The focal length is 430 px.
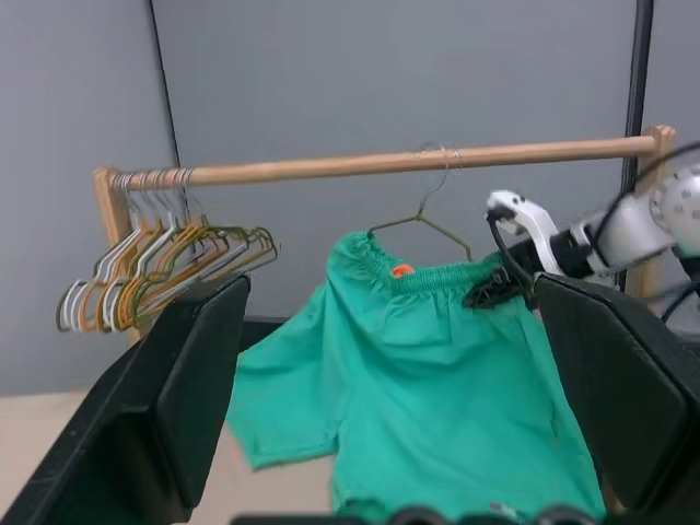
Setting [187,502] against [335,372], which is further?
[335,372]

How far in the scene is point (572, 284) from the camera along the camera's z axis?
0.09 metres

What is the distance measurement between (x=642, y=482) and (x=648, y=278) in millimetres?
527

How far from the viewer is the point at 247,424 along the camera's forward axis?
50.3 centimetres

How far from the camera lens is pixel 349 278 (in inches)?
20.53

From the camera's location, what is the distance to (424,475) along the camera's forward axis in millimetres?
416

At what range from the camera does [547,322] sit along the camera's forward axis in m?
0.10

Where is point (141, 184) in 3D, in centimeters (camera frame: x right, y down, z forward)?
(-28.6, -11.3, 59.4)

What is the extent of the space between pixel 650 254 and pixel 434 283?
0.677 ft

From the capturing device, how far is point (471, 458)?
0.42 meters

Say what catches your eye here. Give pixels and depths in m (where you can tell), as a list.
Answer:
- wooden rod [327, 168]: 0.583 m
- wire hanger [428, 222]

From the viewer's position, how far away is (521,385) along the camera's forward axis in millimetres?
444

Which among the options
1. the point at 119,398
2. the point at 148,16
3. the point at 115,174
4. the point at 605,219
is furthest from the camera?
the point at 148,16

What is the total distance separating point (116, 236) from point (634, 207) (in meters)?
0.63

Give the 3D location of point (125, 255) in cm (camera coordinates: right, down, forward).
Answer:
(-30.4, -1.3, 58.6)

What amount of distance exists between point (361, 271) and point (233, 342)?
0.42m

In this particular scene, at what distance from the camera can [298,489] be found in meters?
0.43

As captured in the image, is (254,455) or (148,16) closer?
(254,455)
